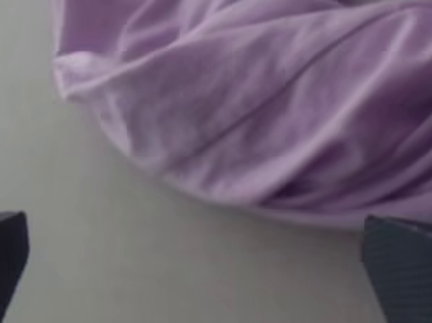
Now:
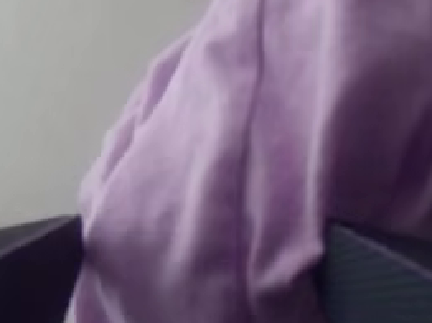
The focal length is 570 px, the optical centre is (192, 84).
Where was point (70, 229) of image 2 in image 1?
on the gripper
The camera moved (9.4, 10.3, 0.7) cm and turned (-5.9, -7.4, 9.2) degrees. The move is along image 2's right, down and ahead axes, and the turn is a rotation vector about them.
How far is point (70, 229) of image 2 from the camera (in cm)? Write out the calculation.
In image 1: it moves with the camera, so can't triangulate
Depth ≈ 9.7 cm
